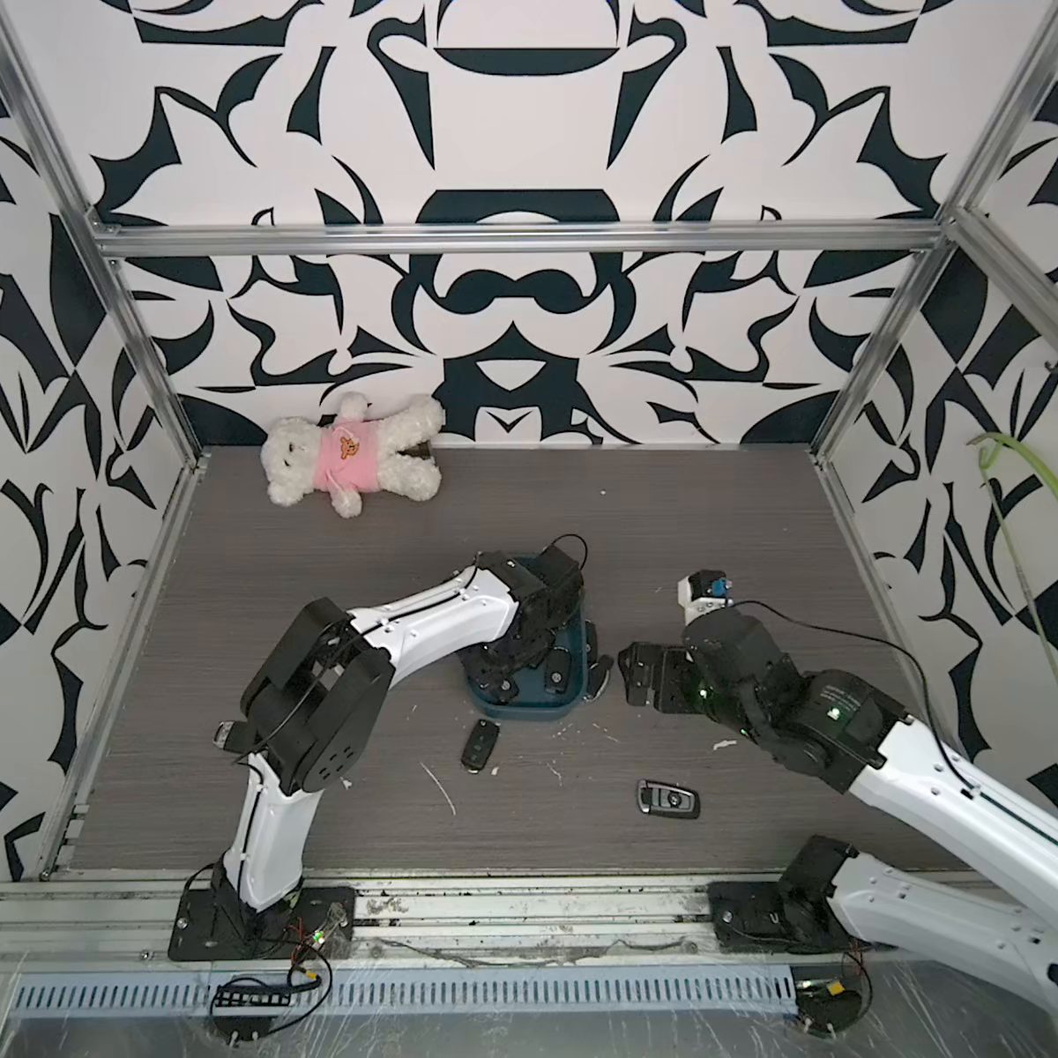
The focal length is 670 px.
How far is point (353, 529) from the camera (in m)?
1.099
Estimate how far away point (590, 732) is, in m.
0.901
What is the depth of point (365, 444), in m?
1.103
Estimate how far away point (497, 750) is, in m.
0.874
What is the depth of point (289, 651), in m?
0.528
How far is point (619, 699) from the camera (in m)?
0.926
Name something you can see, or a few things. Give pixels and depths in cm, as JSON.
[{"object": "silver black BMW key", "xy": [665, 800], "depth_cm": 82.7}, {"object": "black key below box", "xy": [480, 741], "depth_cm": 87.3}, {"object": "white plush bear pink shirt", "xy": [347, 458], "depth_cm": 110.3}]
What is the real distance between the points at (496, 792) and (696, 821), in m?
0.247
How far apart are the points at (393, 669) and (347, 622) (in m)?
0.058
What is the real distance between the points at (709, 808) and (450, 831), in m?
0.327
